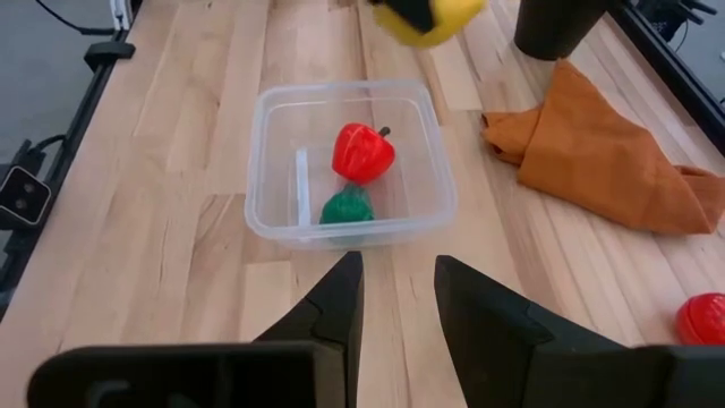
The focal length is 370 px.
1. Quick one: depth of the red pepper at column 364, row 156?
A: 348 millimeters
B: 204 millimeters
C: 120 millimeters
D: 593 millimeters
A: 348 millimeters
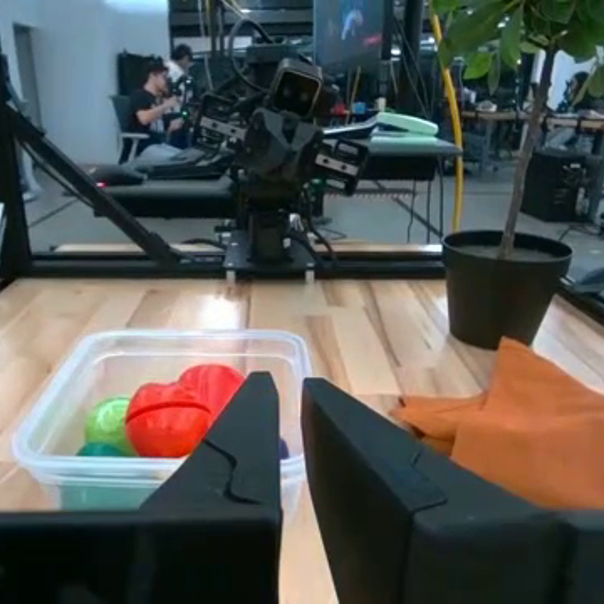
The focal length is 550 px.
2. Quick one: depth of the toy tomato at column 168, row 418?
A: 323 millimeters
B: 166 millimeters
A: 323 millimeters
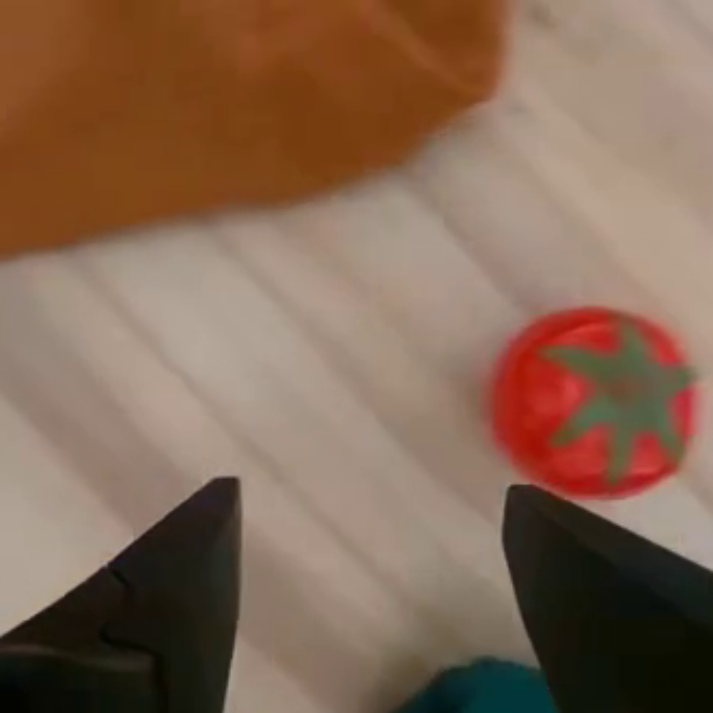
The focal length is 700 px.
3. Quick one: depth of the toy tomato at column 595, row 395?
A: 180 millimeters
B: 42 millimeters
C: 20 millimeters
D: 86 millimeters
A: 180 millimeters
